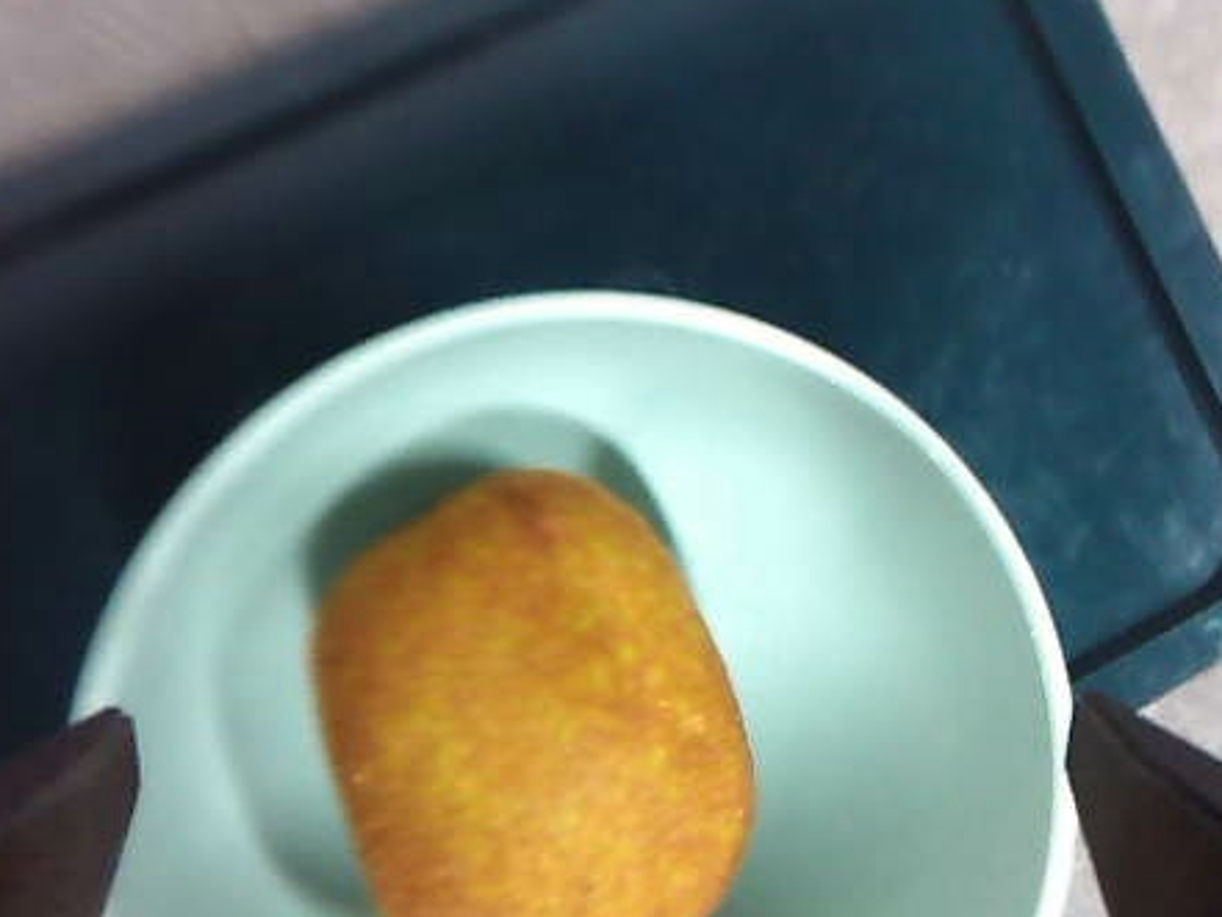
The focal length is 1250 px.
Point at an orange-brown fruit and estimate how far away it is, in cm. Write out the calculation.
Location: (541, 757)
Opposite edges: (345, 801), (721, 667)
Size in the image = sqrt((721 - 345)^2 + (801 - 667)^2) = 399 px
Actual size: about 5.6 cm
Distance = focal length * actual size / size in the image = 1250 * 5.6 / 399 = 17.5 cm
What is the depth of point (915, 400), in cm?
22.2
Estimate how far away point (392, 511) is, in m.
0.195
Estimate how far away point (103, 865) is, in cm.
11.5
